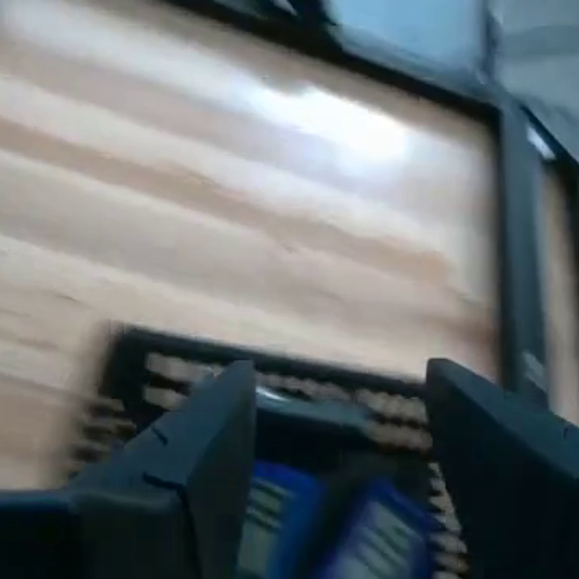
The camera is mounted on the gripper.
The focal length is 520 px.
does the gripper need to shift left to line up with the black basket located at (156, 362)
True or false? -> true
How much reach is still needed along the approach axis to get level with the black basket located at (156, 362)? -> 5.4 cm
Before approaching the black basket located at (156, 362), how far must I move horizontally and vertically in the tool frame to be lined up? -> 5.8 cm to the left; 2.6 cm down
